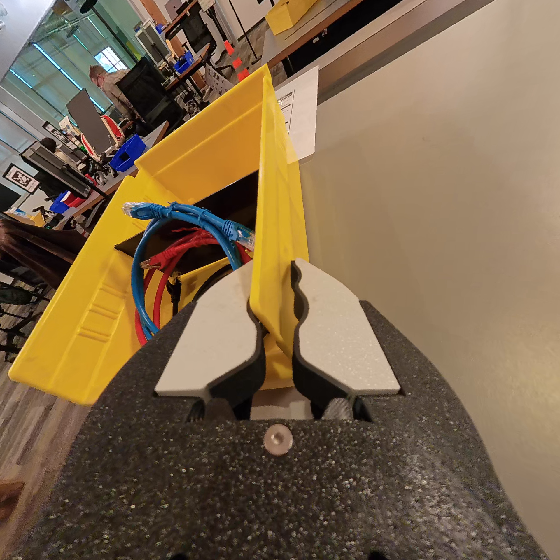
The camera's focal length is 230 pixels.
Find the depth of the spot at (152, 211). (in centimetres)

Roughly 20.2 centimeters.

Find the depth of the spot at (480, 190). (in centimetres)

Roughly 17.3 centimeters.

Find the depth of the spot at (80, 426). (in centimetres)

Roughly 167.5 centimeters.

Find the depth of the spot at (468, 59). (in centimetres)

Roughly 24.8 centimeters.

Find the depth of the spot at (390, 40). (in centimetres)

Roughly 35.2 centimeters.

Find the depth of the spot at (140, 547). (in centimetres)

Roughly 3.7 centimeters.

Please tell me the depth of the spot at (325, 178) as seen from the camera. (in centimetres)

26.9 centimeters, roughly.

Roughly how far is the spot at (140, 547) from the spot at (480, 190) in the actual scene in centimetres?

24.2 centimeters or so.

